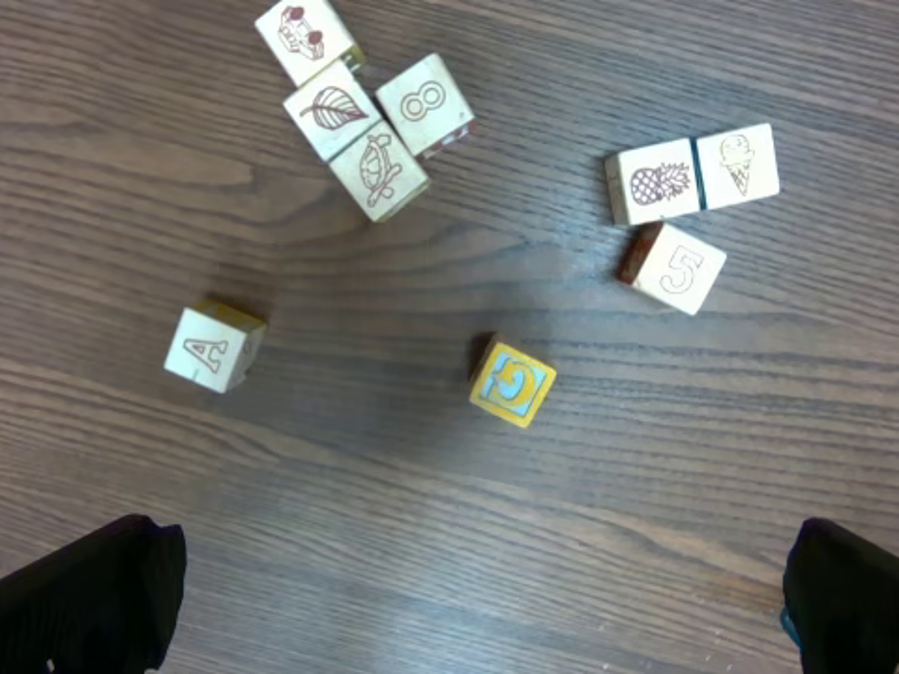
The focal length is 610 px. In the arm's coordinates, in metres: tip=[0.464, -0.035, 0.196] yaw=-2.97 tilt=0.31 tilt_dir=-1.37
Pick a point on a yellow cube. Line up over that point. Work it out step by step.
Yellow cube: at (515, 377)
Spot straight below the gripper: (463, 347)
Offset right in the image ≈ 0.023 m
Offset up in the image ≈ -0.008 m
Image right, in the arm's axes = (cos(yaw), sin(yaw)) = (cos(-2.97), sin(-2.97)) = (-0.985, -0.171)
Image up, in the arm's axes = (-sin(yaw), cos(yaw)) = (0.171, -0.985)
Move = offset right × image right + offset up × image up = 0.023 × (-0.985, -0.171) + (-0.008) × (0.171, -0.985) = (-0.024, 0.004) m
Target = tip + move = (0.464, -0.035) + (-0.024, 0.004) = (0.440, -0.031) m
Length of the move = √((-0.024)² + 0.004²) = 0.024 m
Lined up before the move (within 0.02 m)? 0.024 ≥ 0.02, so no
